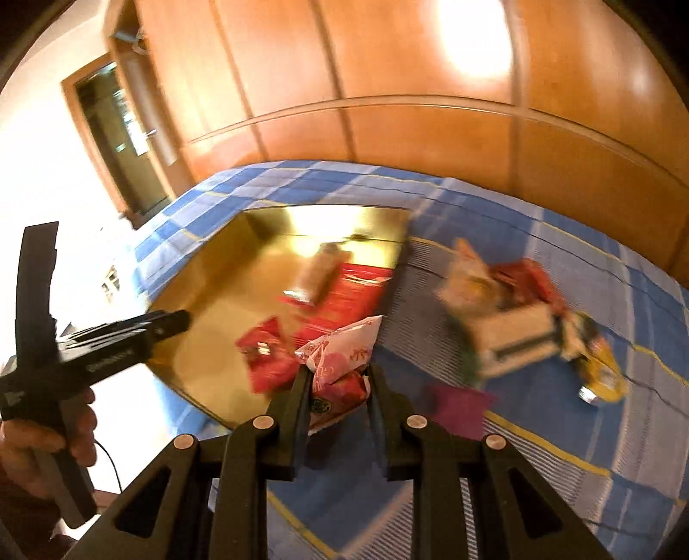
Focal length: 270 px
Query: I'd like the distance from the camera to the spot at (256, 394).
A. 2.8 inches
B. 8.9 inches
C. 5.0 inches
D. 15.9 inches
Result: B
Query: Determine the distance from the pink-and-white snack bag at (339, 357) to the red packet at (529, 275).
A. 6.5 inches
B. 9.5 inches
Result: B
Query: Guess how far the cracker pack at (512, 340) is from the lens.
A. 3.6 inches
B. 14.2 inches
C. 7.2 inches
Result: C
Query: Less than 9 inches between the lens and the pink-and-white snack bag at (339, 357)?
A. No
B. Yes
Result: B
